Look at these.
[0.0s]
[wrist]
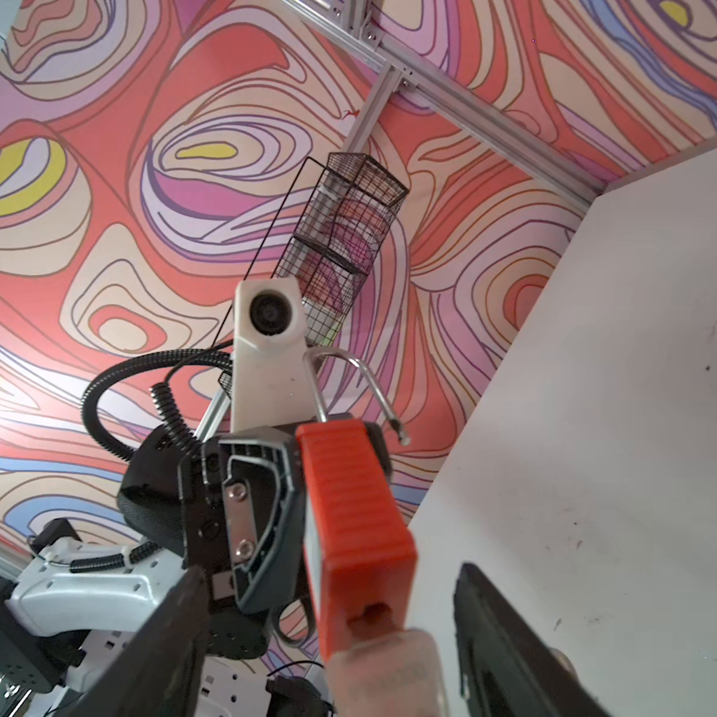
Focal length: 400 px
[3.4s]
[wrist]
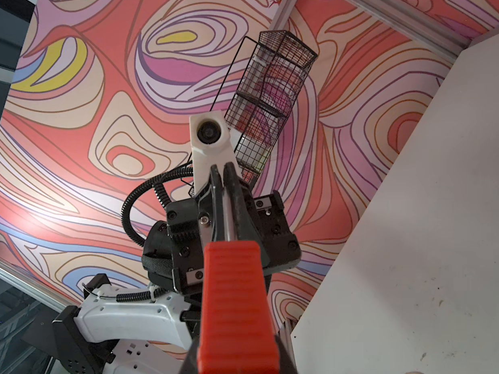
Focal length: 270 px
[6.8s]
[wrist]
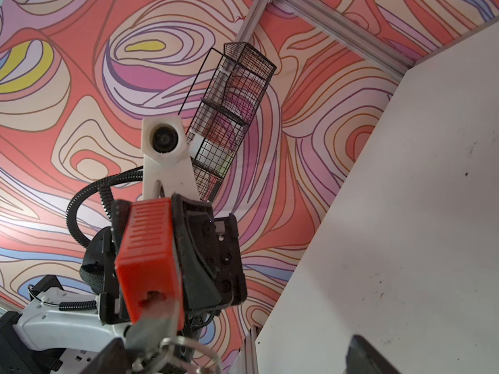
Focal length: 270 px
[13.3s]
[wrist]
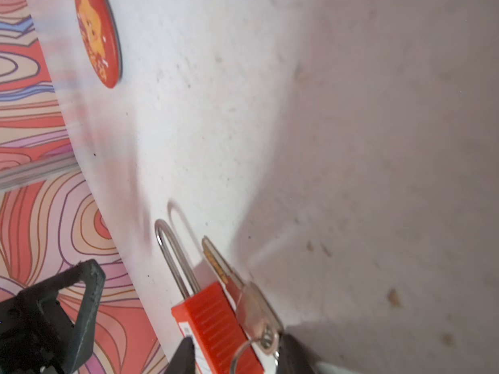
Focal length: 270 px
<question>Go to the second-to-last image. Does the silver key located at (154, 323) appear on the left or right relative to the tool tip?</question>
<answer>left</answer>
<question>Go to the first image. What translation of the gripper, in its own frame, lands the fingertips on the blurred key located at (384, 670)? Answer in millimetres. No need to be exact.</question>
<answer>13 to the right, then 2 down, then 16 back</answer>
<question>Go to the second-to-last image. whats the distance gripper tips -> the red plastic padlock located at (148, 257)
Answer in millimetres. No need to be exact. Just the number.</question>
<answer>42</answer>
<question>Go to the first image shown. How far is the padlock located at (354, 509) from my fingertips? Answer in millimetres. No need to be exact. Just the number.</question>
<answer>19</answer>
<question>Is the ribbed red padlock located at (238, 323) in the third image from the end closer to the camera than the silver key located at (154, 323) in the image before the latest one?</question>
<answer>yes</answer>
